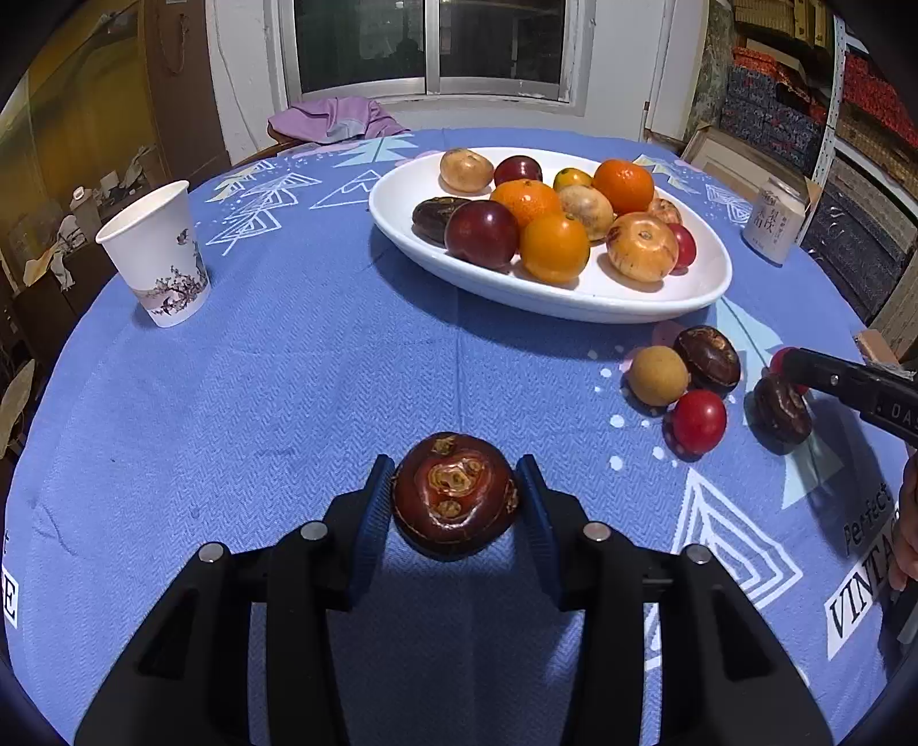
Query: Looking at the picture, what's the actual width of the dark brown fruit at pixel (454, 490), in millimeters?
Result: 41
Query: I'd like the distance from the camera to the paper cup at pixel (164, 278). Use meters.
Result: 0.158
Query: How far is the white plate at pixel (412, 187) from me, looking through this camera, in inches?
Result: 9.7
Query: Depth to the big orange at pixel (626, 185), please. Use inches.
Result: 7.7
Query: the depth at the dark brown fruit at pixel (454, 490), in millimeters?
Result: 103
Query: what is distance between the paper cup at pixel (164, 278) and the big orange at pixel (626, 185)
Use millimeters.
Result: 310
